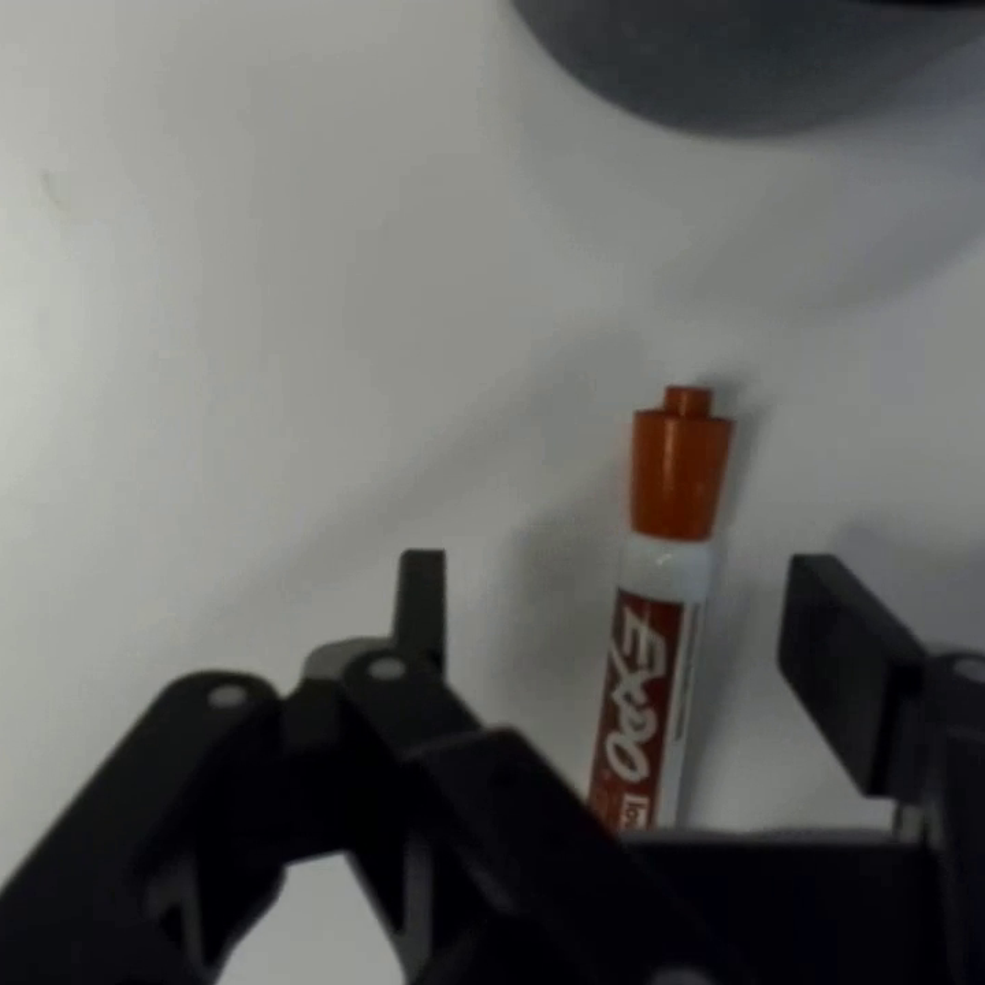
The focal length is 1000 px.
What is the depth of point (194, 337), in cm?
19.8
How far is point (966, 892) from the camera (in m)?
0.078
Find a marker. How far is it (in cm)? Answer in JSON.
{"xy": [661, 590], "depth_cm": 19.1}
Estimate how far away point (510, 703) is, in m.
0.208
